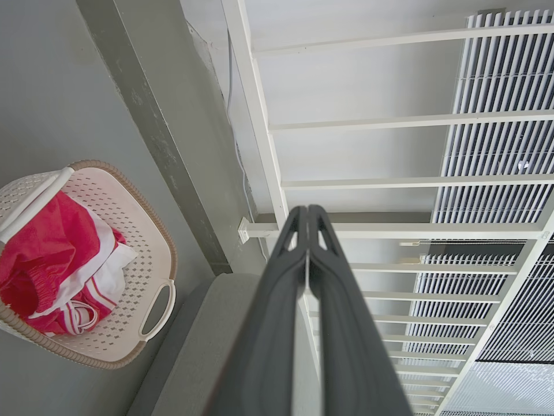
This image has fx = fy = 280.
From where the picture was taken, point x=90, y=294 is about 0.490 meters away.
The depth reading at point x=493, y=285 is 1.100 meters.
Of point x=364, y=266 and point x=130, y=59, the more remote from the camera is point x=364, y=266.
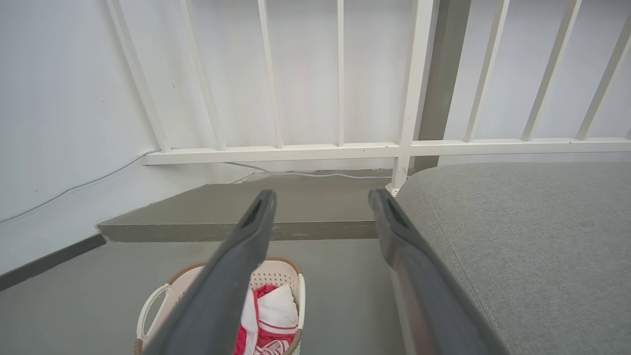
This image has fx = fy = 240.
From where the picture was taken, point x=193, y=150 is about 0.803 meters away.
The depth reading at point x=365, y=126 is 0.997 meters.
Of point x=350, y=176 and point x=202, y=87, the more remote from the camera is point x=350, y=176.
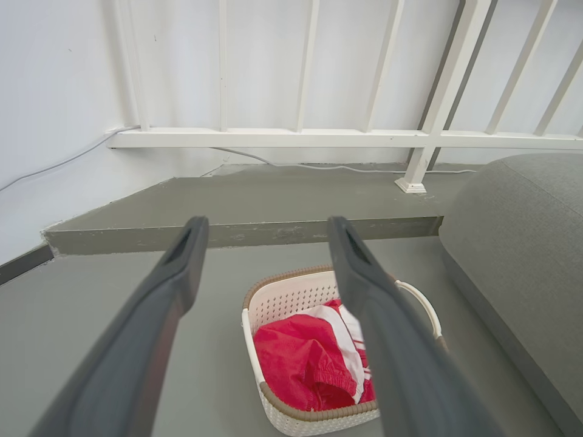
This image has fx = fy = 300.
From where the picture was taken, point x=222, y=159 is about 1.006 meters away.
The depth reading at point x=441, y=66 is 0.986 meters.
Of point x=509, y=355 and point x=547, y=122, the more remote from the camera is point x=547, y=122.
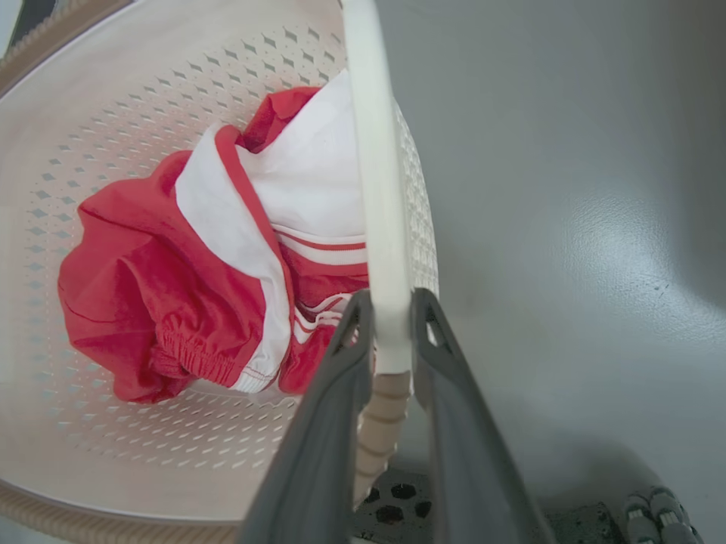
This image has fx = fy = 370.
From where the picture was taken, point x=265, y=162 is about 0.202 meters away.
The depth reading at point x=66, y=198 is 0.247 meters.
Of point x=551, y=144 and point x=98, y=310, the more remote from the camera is point x=551, y=144.
